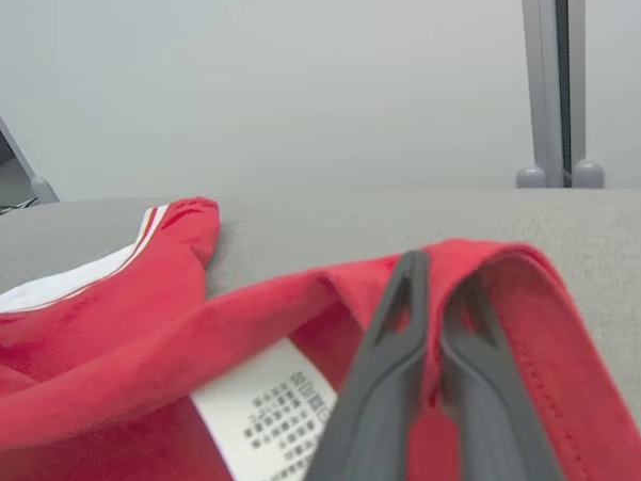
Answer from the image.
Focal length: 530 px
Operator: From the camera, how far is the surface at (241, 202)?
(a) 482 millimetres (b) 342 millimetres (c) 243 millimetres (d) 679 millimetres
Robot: (a) 482 millimetres
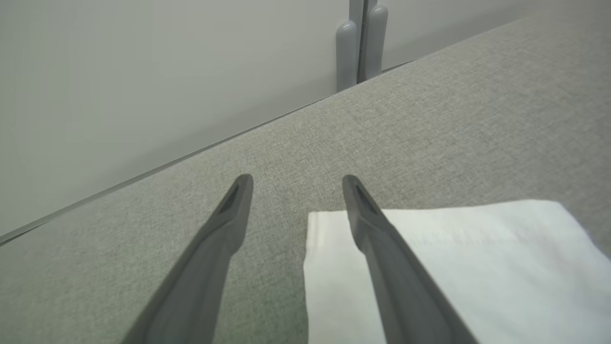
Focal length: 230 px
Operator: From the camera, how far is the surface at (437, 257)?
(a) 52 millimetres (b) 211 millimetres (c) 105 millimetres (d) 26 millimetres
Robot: (c) 105 millimetres
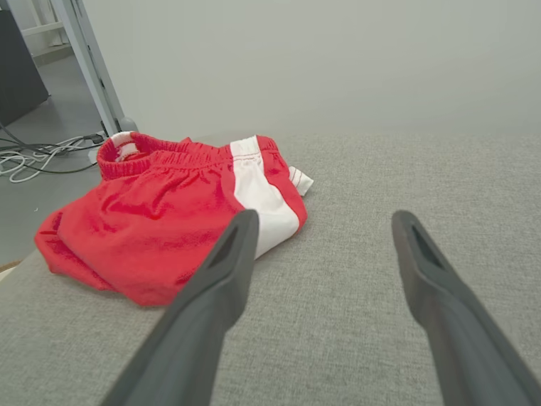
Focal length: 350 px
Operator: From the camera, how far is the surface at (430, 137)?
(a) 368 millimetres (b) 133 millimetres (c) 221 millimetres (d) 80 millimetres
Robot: (a) 368 millimetres
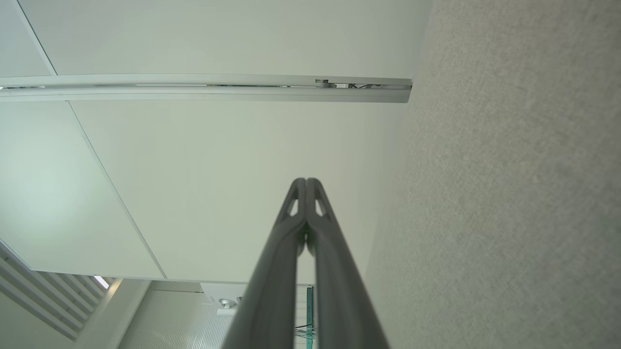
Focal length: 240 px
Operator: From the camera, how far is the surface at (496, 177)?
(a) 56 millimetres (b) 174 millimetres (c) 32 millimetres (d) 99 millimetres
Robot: (b) 174 millimetres
